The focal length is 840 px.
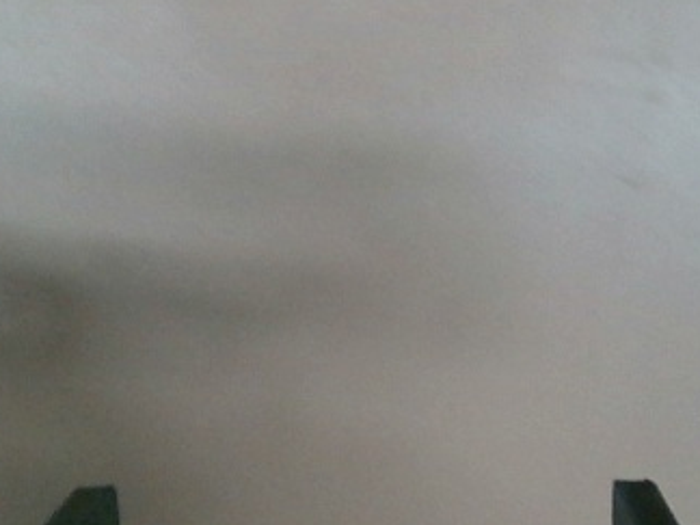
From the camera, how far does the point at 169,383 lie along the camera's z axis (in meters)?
0.518

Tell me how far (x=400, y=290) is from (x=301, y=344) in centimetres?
6.7

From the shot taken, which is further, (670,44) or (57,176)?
(57,176)

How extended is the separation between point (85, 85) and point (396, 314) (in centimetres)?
22.6

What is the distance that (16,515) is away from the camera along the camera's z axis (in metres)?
0.546

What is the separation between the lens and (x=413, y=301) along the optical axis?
1.600 feet

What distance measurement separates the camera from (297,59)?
0.475 m

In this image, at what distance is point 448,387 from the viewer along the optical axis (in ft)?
1.616

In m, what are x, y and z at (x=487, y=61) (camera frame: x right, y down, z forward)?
(0.077, -0.113, 0.459)

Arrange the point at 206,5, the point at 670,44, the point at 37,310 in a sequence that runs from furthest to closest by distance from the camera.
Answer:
the point at 37,310 → the point at 206,5 → the point at 670,44

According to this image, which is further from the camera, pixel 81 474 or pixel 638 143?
pixel 81 474

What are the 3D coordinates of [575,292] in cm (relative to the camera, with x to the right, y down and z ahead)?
(12.9, 1.7, 47.2)

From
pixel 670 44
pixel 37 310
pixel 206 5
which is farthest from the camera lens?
pixel 37 310

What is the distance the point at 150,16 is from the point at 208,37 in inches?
1.45

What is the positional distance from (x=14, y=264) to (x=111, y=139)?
9.8 cm

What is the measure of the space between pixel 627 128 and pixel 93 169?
0.311 metres

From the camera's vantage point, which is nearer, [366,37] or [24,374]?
[366,37]

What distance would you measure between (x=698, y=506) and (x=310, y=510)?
0.748 feet

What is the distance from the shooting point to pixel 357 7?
1.525ft

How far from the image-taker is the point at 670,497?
1.580 ft

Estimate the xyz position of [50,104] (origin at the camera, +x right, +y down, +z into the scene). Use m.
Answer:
(-0.176, -0.094, 0.502)

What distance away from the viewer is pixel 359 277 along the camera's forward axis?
19.31 inches

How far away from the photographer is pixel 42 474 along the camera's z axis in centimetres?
54.0
